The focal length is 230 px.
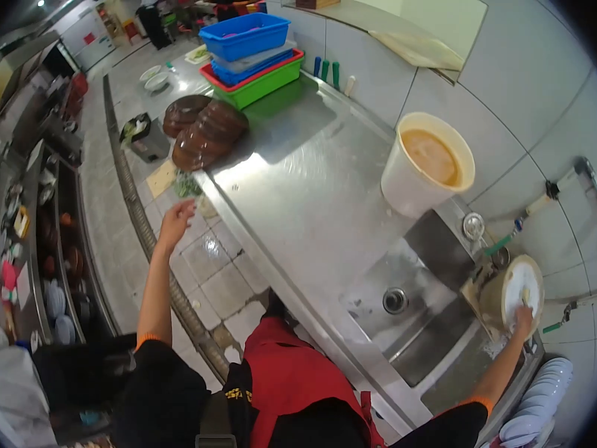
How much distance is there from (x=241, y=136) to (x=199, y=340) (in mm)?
1337

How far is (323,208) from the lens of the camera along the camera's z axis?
715mm

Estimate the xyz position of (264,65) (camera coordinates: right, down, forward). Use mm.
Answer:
(-120, -616, 731)

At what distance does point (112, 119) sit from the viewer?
2089 mm

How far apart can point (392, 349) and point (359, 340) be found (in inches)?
14.51

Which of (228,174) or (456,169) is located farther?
(228,174)

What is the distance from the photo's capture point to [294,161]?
77.5cm

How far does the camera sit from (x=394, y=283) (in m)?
0.926

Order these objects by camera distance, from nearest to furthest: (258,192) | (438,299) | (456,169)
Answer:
(456,169) < (258,192) < (438,299)

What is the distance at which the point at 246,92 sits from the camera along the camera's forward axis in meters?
0.783

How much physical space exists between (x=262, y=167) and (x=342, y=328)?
1.905 ft

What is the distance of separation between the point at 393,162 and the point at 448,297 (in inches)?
25.99

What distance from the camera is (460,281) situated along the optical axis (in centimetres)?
75.0

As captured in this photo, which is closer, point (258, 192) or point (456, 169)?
point (456, 169)

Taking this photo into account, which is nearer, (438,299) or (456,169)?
(456,169)

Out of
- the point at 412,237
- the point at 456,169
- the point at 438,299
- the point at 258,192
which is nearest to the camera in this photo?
the point at 456,169

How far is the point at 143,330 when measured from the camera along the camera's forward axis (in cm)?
32.9

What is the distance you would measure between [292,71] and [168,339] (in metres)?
1.018

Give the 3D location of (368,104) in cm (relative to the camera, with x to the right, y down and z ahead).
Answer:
(28.7, -48.5, 81.3)

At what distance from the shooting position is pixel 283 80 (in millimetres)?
841

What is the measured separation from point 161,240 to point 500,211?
3.125ft

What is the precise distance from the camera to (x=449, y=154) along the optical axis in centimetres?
53.2

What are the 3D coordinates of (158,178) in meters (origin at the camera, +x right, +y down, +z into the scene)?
(-1.251, -0.424, 1.756)
